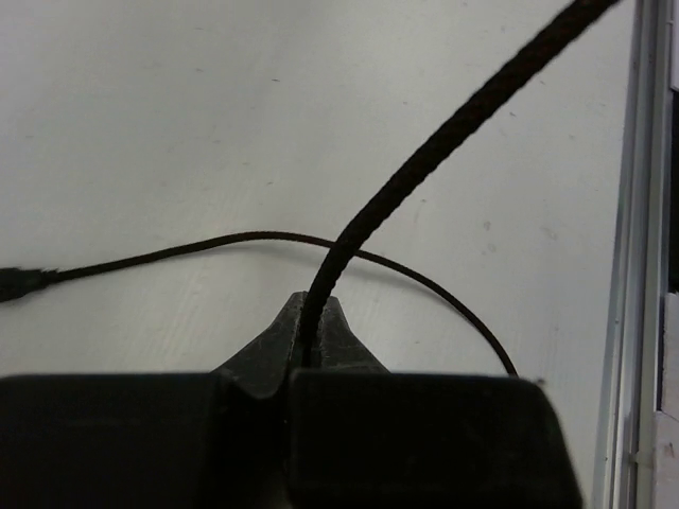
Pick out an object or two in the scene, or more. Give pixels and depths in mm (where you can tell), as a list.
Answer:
- thin black cable (424, 159)
- metal rail (636, 265): 325 mm

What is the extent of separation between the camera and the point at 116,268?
205 millimetres

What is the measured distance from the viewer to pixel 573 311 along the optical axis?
28.0 cm

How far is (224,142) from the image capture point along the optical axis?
240mm

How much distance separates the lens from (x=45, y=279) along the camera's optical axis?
0.637 feet

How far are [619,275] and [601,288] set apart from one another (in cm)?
2.4

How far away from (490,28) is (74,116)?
311 millimetres

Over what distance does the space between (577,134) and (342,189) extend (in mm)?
214

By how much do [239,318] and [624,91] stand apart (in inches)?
15.14

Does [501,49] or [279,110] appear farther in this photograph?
[501,49]

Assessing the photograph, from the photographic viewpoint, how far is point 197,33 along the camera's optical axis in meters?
0.256

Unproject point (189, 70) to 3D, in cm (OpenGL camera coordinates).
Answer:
(-8.5, 11.2, -24.7)

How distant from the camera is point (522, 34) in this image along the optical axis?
34.5 cm

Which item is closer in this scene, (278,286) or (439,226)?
(278,286)

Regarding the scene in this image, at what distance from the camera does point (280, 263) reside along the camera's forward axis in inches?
9.06

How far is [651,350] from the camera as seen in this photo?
29.0 centimetres

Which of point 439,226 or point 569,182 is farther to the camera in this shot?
point 569,182

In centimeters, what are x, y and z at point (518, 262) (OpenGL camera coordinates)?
(12.5, -0.3, -27.7)
